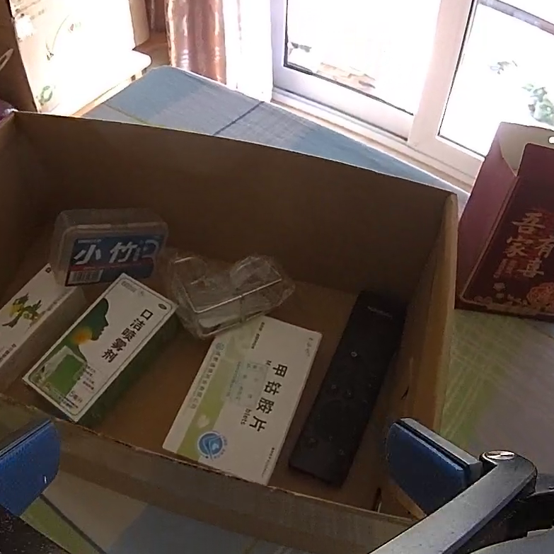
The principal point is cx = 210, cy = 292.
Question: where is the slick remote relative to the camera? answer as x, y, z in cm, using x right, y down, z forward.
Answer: [9.3, 6.4, 35.9]

